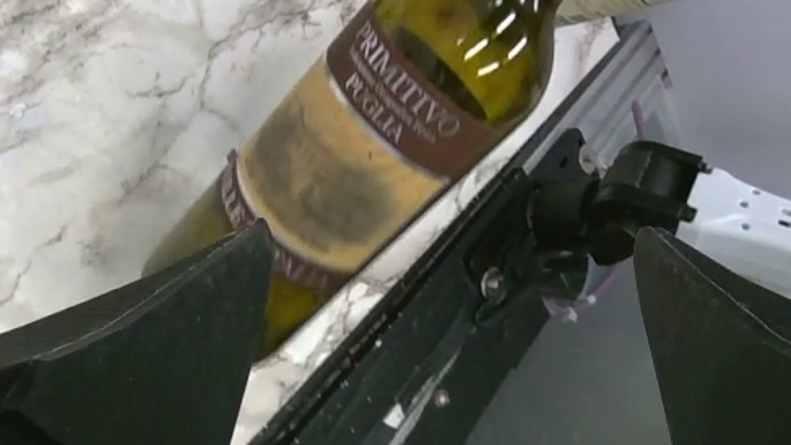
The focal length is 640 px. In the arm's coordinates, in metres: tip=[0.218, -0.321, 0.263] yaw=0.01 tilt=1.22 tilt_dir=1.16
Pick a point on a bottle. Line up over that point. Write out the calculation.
Bottle: at (437, 67)
Going straight down, the gripper lands at: (94, 248)
Error right in the image ≈ 0.037 m
Error up in the image ≈ 0.060 m
Image right, in the arm's axes = (cos(yaw), sin(yaw)) = (cos(0.01), sin(0.01)) = (1.000, 0.010)
Image up, in the arm's axes = (-sin(yaw), cos(yaw)) = (-0.010, 1.000)
Move = error right × image right + error up × image up = 0.037 × (1.000, 0.010) + 0.060 × (-0.010, 1.000) = (0.036, 0.060) m
Target = tip + move = (0.218, -0.321) + (0.036, 0.060) = (0.254, -0.261) m
Length of the move = √(0.036² + 0.060²) = 0.070 m
Already lined up (within 0.02 m)? 0.070 ≥ 0.02, so no
